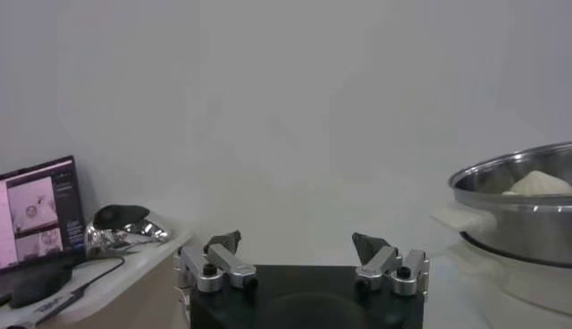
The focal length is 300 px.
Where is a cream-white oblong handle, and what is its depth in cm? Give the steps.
Position in the image: (461, 218)
Opposite edges: (436, 211), (495, 228)
Size in the image = √((495 − 436)² + (228 − 211)²) = 61 px
Actual size ≈ 7.2 cm
Depth = focal length × actual size ÷ size in the image = 300 × 7.2 ÷ 61 = 35.4 cm
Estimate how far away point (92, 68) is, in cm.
71.8
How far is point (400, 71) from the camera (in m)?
0.655
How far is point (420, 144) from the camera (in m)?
0.664
